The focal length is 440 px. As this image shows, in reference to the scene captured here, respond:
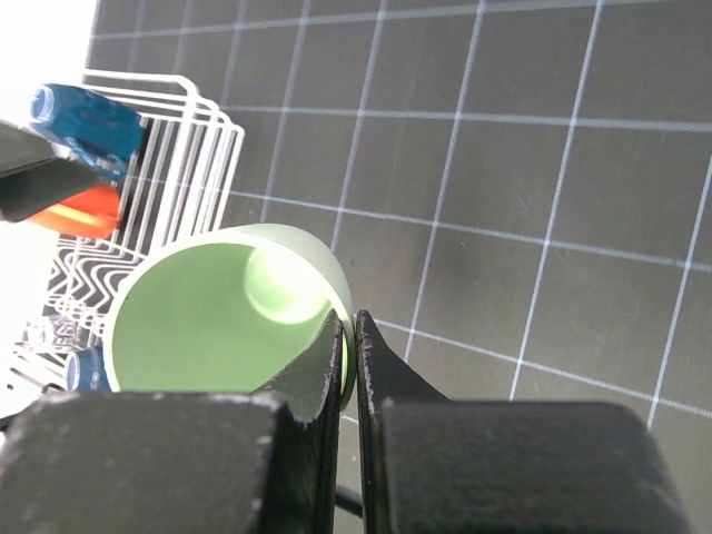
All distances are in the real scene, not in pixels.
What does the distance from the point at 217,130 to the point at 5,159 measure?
1.115 feet

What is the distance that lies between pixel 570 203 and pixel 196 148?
1.524ft

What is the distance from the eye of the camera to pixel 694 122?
34.1cm

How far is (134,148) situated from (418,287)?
454 millimetres

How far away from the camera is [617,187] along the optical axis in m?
0.363

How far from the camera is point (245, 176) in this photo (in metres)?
0.546

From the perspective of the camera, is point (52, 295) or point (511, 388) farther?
point (52, 295)

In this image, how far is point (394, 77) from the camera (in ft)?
1.516

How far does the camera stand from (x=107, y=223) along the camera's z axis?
0.592 m

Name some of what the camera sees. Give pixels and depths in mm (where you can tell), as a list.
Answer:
- blue mug [83, 117]: 545 mm
- rack [189, 145]
- orange mug [78, 207]: 566 mm
- tumbler [211, 323]: 180 mm

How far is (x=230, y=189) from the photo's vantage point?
1.821ft

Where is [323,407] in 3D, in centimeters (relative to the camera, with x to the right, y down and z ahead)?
(-0.6, 2.4, 7.3)

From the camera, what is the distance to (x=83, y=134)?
0.549 m

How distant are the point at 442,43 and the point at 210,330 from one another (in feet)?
1.285

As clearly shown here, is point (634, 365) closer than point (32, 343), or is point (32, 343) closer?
point (634, 365)

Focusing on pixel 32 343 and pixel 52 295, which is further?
pixel 52 295

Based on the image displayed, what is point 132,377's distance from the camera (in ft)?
0.458

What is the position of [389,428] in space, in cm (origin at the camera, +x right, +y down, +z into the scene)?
(0.3, 1.3, 3.5)
